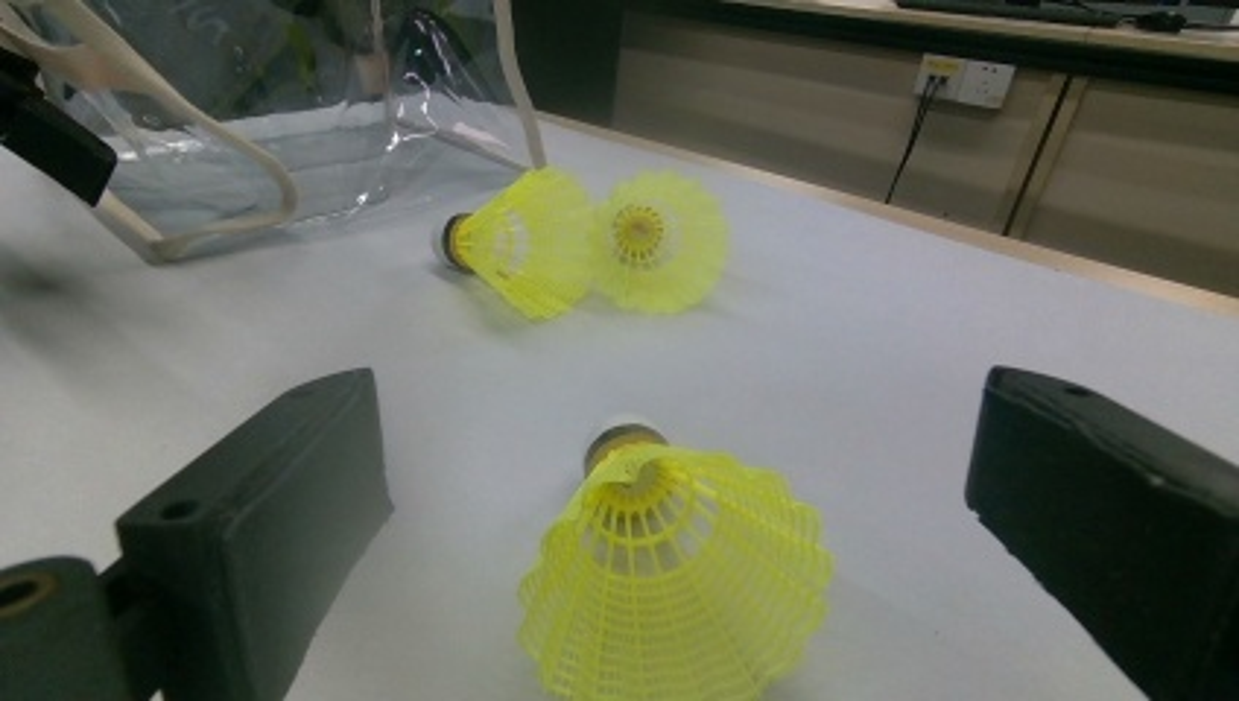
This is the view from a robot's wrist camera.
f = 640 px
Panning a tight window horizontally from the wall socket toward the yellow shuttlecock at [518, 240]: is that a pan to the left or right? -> Left.
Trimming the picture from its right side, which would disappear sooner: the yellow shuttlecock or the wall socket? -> The wall socket.
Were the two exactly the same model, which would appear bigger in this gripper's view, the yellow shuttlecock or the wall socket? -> The yellow shuttlecock.
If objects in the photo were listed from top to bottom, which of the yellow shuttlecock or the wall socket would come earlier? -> The wall socket.
